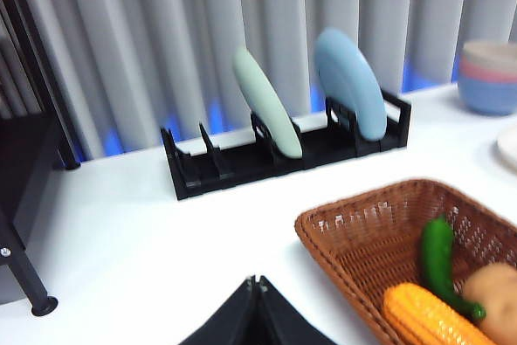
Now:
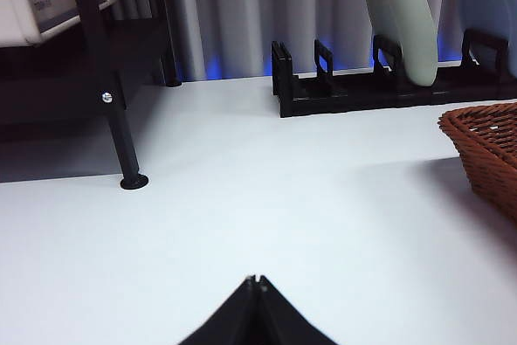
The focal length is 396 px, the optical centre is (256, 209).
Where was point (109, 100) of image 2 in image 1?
[8, 253]
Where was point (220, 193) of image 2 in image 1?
[126, 304]
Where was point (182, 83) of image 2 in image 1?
[82, 164]
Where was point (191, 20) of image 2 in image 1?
[80, 107]
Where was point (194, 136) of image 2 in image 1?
[98, 235]
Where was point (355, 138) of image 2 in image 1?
[242, 219]
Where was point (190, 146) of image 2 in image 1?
[95, 248]
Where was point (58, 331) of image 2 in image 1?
out of view
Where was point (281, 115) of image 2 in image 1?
[178, 198]
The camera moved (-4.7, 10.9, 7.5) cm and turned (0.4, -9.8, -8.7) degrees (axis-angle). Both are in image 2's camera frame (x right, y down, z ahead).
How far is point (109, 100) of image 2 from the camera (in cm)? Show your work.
Same point in image 1: (8, 253)
Lens distortion: small
With the camera's turn undone = (8, 253) rotated by (-0.4, 9.8, 8.7) degrees = (90, 222)
Shift in y = 222 − 100 = 122 px
Pixels from centre = 222 − 209 = 13 px
Depth = (focal length × move down − pixels from centre × move ahead) ÷ shift = (396 × 10.9 − 13 × 7.5) ÷ 122 = (4316.4 − 97.5) ÷ 122 = 4218.9 ÷ 122 = 34.6 cm
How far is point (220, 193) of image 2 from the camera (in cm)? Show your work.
Same point in image 1: (126, 304)
Lens distortion: small
With the camera's turn undone = (126, 304) rotated by (-0.4, 9.8, 8.7) degrees = (185, 288)
Shift in y = 288 − 193 = 95 px
Pixels from centre = 288 − 209 = 79 px
Depth = (focal length × move down − pixels from centre × move ahead) ÷ shift = (396 × 10.9 − 79 × 7.5) ÷ 95 = (4316.4 − 592.5) ÷ 95 = 3723.9 ÷ 95 = 39.2 cm
